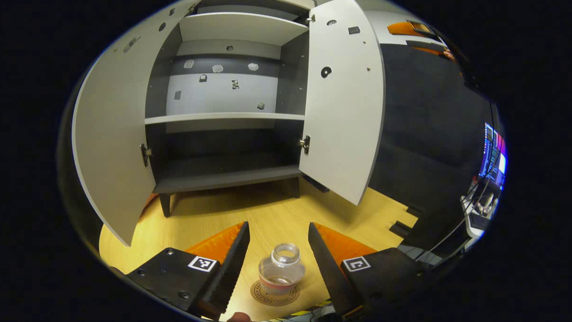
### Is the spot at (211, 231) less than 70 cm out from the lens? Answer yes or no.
yes

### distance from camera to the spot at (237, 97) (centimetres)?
55.5 cm

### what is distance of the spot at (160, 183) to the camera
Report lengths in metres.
0.296 m

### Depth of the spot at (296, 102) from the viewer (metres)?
0.482 m

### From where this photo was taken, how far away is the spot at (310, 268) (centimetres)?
24.5 cm

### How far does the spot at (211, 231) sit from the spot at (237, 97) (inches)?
22.2 in

